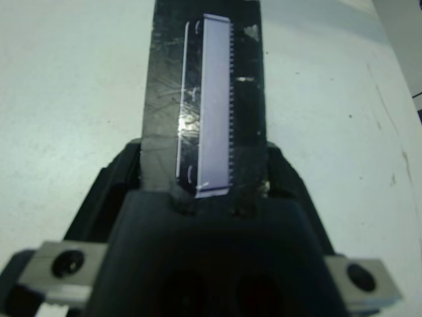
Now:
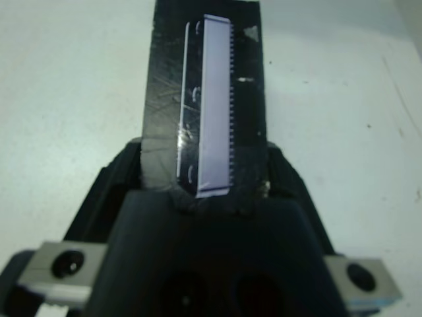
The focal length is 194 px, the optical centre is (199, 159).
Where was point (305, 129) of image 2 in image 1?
[291, 108]
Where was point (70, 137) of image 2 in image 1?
[92, 83]
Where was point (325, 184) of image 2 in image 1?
[304, 154]
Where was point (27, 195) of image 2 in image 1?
[50, 121]
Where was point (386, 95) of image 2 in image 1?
[366, 93]
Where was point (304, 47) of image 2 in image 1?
[296, 45]
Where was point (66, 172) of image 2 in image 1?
[85, 109]
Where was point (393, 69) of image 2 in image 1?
[376, 73]
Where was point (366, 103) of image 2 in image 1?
[347, 96]
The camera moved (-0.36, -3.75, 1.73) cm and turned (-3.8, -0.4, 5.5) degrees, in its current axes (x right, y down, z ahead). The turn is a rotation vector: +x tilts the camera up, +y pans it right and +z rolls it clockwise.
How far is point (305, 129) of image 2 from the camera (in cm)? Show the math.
Match in image 1: (291, 108)
Lens distortion: small
Without the rotation = (291, 108) rotated by (3.8, 0.4, -5.5) degrees = (289, 85)
Shift in y = 85 - 129 = -44 px
Pixels from centre = 85 - 159 = -74 px
Depth = (focal length · move down - pixels from centre · move ahead) / shift = (194 · (-3.75) - (-74) · 1.73) / (-44) = (-727.5 - (-128.02)) / (-44) = -599.48 / (-44) = 13.6 cm
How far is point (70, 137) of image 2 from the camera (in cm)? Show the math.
Match in image 1: (92, 83)
Lens distortion: small
Without the rotation = (92, 83) rotated by (3.8, 0.4, -5.5) degrees = (83, 79)
Shift in y = 79 - 137 = -58 px
Pixels from centre = 79 - 159 = -80 px
Depth = (focal length · move down - pixels from centre · move ahead) / shift = (194 · (-3.75) - (-80) · 1.73) / (-58) = (-727.5 - (-138.4)) / (-58) = -589.1 / (-58) = 10.2 cm
